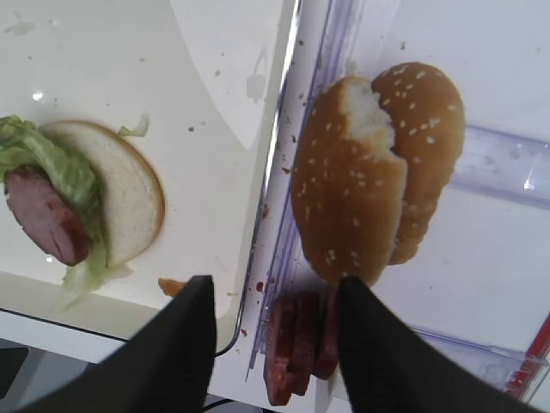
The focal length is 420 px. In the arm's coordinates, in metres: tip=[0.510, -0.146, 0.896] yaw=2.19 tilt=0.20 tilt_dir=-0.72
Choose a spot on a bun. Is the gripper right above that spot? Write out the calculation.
Bun: pixel (348, 176)
Going straight down, the gripper lands at: (300, 226)
Error right in the image ~ 0.017 m
Error up in the image ~ 0.029 m
Image right, in the arm's axes = (cos(yaw), sin(yaw)) = (cos(2.19), sin(2.19)) = (-0.580, 0.814)
Image up, in the arm's axes = (-sin(yaw), cos(yaw)) = (-0.814, -0.580)
Move = error right * image right + error up * image up = 0.017 * (-0.580, 0.814) + 0.029 * (-0.814, -0.580) = (-0.033, -0.003) m
Target = tip + move = (0.510, -0.146) + (-0.033, -0.003) = (0.477, -0.149) m
Length of the move = sqrt((-0.033)**2 + (-0.003)**2) = 0.033 m
Lined up (within 0.02 m)? 0.033 >= 0.02, so no
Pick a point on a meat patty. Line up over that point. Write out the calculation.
Meat patty: pixel (45, 217)
Going straight down, the gripper lands at: (300, 226)
Error right in the image ~ -0.139 m
Error up in the image ~ -0.025 m (as if seen from straight overhead; perspective puts the point's pixel above the landing spot)
Image right, in the arm's axes = (cos(yaw), sin(yaw)) = (cos(2.19), sin(2.19)) = (-0.580, 0.814)
Image up, in the arm's axes = (-sin(yaw), cos(yaw)) = (-0.814, -0.580)
Move = error right * image right + error up * image up = -0.139 * (-0.580, 0.814) + (-0.025) * (-0.814, -0.580) = (0.101, -0.099) m
Target = tip + move = (0.510, -0.146) + (0.101, -0.099) = (0.611, -0.245) m
Length of the move = sqrt(0.101**2 + (-0.099)**2) = 0.141 m
Lined up before moving (within 0.02 m)? 0.141 >= 0.02, so no
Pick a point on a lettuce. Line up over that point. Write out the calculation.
Lettuce: pixel (23, 146)
Going straight down, the gripper lands at: (300, 226)
Error right in the image ~ -0.143 m
Error up in the image ~ 0.013 m
Image right, in the arm's axes = (cos(yaw), sin(yaw)) = (cos(2.19), sin(2.19)) = (-0.580, 0.814)
Image up, in the arm's axes = (-sin(yaw), cos(yaw)) = (-0.814, -0.580)
Move = error right * image right + error up * image up = -0.143 * (-0.580, 0.814) + 0.013 * (-0.814, -0.580) = (0.072, -0.124) m
Target = tip + move = (0.510, -0.146) + (0.072, -0.124) = (0.582, -0.270) m
Length of the move = sqrt(0.072**2 + (-0.124)**2) = 0.143 m
Lined up before moving (within 0.02 m)? 0.143 >= 0.02, so no
